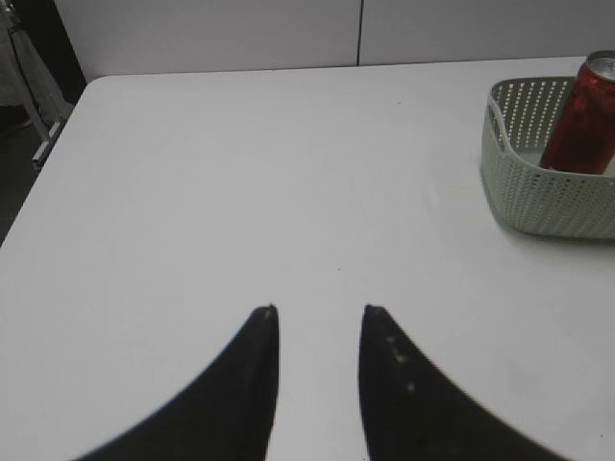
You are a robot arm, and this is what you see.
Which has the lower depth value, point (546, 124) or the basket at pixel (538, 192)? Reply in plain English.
Should be the basket at pixel (538, 192).
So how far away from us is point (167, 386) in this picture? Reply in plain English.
0.342m, roughly.
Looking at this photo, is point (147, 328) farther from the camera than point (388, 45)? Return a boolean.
false
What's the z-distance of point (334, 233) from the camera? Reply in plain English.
Maybe 0.444m.
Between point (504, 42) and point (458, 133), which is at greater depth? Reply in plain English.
Point (504, 42) is farther.
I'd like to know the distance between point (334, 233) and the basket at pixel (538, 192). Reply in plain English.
0.177m or so.
